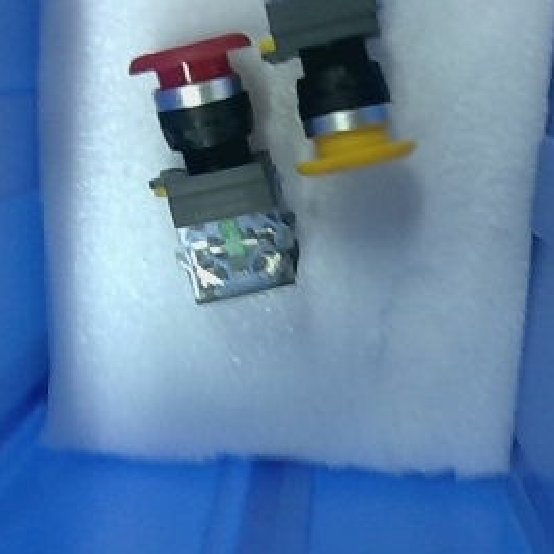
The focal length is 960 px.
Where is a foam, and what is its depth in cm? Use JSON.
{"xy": [378, 362], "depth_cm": 32.9}
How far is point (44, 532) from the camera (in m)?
0.29
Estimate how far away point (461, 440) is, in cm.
33.6
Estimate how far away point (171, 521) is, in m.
0.30
